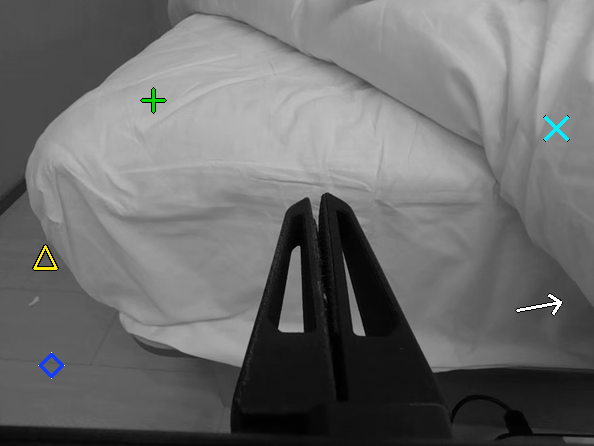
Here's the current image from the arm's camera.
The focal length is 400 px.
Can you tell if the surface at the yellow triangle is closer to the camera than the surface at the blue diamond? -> no
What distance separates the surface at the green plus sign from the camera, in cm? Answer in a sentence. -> The estimated depth of the surface at the green plus sign from the camera is 47.0 cm.
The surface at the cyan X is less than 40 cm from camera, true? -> yes
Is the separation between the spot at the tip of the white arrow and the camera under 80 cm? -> yes
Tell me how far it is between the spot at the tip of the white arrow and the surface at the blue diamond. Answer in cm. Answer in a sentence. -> The Euclidean distance from the spot at the tip of the white arrow to the surface at the blue diamond measures 92.4 cm.
